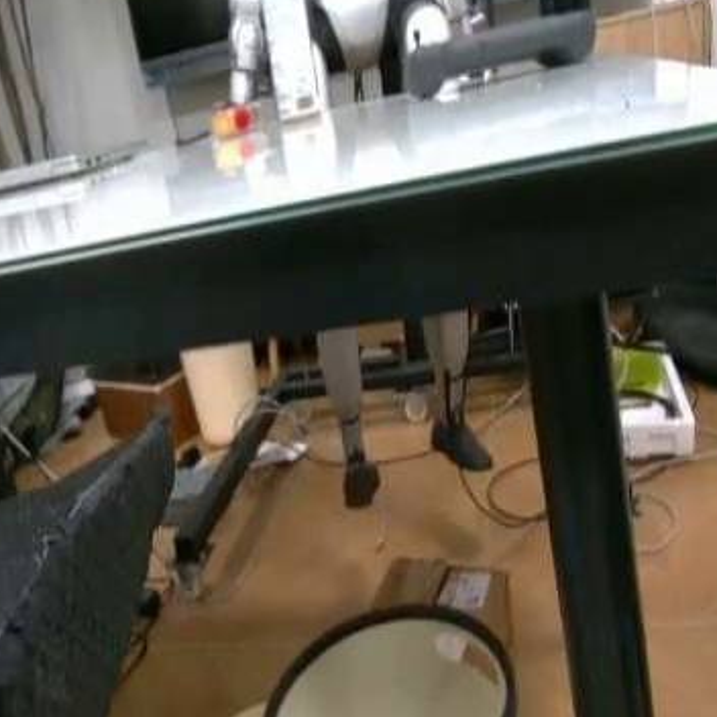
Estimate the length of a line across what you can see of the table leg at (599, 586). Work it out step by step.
True size ≈ 4.2 cm
Endpoints: (561, 592), (636, 582)
Apparent size = √((636 − 561)² + (592 − 582)²) = 76 px
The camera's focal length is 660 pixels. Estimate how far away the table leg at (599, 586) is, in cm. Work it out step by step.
Distance from the camera = focal length × true size ÷ apparent size = 660 × 4.2 ÷ 76 = 36.5 cm
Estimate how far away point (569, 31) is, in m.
0.736
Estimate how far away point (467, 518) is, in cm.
163.9
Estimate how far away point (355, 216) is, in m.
0.275
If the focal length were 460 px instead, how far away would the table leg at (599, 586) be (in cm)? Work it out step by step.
Distance from the camera = focal length × true size ÷ apparent size = 460 × 4.2 ÷ 76 = 25.4 cm
